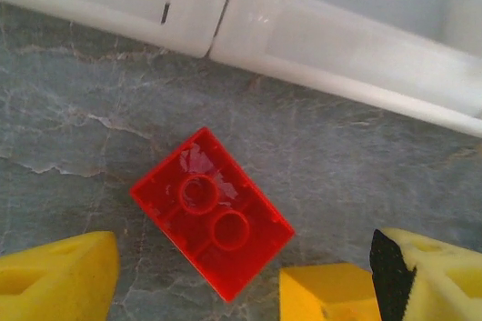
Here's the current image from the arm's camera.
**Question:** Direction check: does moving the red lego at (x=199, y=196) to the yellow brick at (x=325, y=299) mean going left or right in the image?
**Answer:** right

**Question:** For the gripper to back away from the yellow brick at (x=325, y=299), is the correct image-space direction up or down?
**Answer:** up

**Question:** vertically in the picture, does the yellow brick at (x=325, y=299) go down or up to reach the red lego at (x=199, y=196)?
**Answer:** up

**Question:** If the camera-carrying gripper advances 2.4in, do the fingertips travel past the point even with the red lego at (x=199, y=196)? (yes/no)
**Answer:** yes

